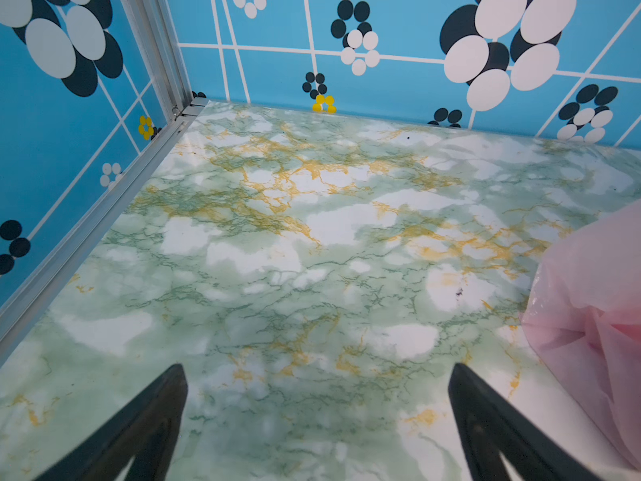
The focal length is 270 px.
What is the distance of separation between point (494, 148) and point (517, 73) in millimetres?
108

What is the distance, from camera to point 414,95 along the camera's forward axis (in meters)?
0.399

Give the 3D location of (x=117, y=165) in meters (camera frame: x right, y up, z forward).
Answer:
(-0.270, 0.094, 0.349)

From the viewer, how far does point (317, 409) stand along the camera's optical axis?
178 millimetres

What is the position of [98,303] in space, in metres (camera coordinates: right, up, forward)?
(-0.171, -0.045, 0.208)

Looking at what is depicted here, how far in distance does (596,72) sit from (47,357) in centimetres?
64.8

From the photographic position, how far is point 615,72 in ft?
1.149

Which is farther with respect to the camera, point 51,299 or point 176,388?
point 51,299

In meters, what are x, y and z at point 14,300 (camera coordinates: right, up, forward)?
(-0.281, -0.051, 0.247)

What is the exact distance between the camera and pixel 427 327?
0.695 ft

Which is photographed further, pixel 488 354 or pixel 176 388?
pixel 488 354

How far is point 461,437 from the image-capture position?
9.2cm

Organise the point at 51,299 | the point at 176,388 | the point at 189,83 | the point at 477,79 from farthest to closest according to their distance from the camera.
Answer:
the point at 189,83
the point at 477,79
the point at 51,299
the point at 176,388

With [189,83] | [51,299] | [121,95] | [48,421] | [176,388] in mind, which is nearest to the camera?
[176,388]

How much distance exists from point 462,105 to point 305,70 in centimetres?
24.3

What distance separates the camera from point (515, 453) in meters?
0.067

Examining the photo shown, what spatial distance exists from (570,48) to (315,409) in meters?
0.492

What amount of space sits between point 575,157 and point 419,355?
1.180 ft

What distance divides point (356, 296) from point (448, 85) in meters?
0.338

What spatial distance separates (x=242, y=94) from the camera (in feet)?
1.388

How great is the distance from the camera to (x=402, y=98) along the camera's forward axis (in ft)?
1.327

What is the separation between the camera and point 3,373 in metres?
0.179

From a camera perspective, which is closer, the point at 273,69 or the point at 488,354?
the point at 488,354
